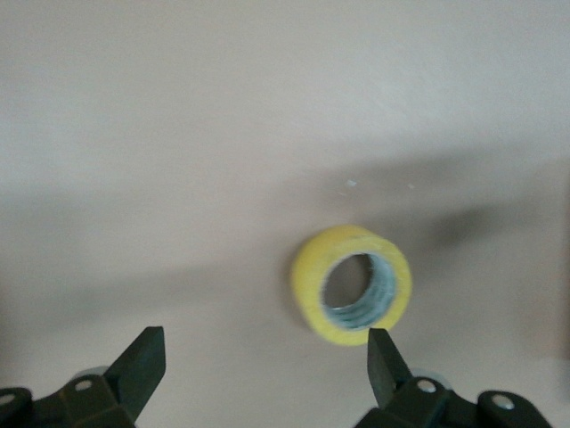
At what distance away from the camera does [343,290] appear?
0.363m

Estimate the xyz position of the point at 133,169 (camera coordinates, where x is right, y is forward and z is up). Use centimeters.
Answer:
(-14.0, 31.0, 4.3)

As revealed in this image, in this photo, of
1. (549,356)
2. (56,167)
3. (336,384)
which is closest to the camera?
(56,167)

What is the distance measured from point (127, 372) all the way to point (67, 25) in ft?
0.967

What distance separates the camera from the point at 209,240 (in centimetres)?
33.5

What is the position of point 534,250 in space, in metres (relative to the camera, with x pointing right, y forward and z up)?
(0.299, 0.414, -0.039)

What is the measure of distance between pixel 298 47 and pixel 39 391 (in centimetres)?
40.8

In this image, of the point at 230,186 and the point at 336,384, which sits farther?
the point at 336,384

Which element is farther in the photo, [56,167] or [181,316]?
[181,316]

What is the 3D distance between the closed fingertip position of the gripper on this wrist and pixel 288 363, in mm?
233

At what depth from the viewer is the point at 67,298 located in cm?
31.8

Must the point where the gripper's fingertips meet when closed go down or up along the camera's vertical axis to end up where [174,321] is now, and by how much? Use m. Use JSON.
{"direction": "down", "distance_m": 0.041}

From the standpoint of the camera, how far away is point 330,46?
32.5cm

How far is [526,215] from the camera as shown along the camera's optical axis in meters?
0.403

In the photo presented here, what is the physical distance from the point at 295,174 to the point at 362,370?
0.782 feet

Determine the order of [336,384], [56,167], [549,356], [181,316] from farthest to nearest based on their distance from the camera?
[549,356]
[336,384]
[181,316]
[56,167]

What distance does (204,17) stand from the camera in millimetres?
300

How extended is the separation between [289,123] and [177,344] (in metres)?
0.246

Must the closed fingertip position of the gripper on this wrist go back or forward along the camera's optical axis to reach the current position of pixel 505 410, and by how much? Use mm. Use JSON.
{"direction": "back", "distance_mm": 72}

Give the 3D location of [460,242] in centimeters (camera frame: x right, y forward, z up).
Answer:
(19.6, 39.0, -2.9)

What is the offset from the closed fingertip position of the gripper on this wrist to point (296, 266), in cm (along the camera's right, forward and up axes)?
(1.9, 18.0, 1.4)

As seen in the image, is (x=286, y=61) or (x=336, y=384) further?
(x=336, y=384)

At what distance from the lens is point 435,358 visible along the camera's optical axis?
1.359ft

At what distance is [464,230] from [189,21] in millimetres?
352

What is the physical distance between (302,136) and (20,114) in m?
0.243

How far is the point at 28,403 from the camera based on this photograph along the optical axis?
103 millimetres

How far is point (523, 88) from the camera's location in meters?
0.373
